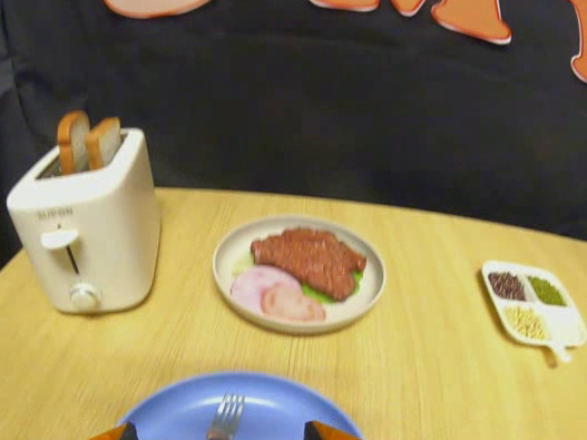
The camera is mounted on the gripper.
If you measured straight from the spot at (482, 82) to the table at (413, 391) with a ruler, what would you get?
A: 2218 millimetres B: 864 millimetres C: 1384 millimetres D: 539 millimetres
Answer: D
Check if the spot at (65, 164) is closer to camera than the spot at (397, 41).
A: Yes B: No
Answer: A
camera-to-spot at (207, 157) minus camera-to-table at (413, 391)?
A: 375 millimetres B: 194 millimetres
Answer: A
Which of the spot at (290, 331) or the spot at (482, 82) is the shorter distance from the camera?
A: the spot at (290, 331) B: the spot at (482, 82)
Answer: A
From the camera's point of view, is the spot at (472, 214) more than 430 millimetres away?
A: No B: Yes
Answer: B
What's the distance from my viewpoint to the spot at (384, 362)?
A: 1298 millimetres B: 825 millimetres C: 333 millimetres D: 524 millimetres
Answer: C
